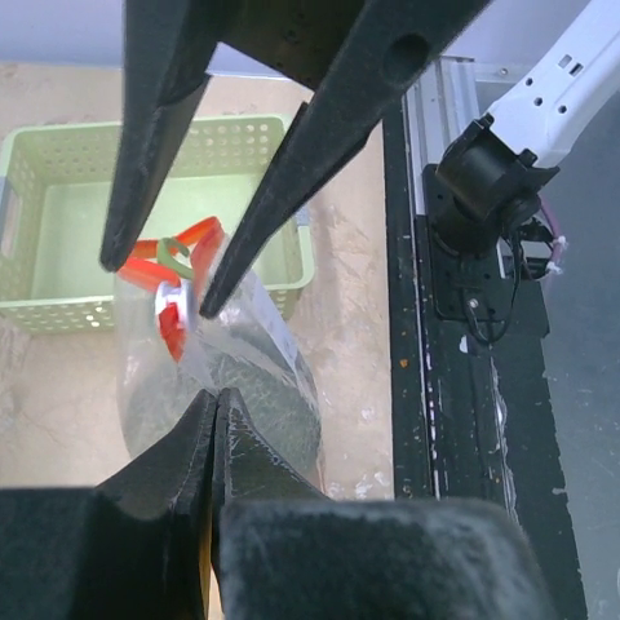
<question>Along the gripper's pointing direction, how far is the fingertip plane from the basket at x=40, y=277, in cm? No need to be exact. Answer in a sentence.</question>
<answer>The axial distance from the jaws to the basket at x=40, y=277 is 31cm.</answer>
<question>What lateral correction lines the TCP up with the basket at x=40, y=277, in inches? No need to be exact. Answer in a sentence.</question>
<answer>The horizontal offset in the image from the tool tip to the basket at x=40, y=277 is 8in left.</answer>
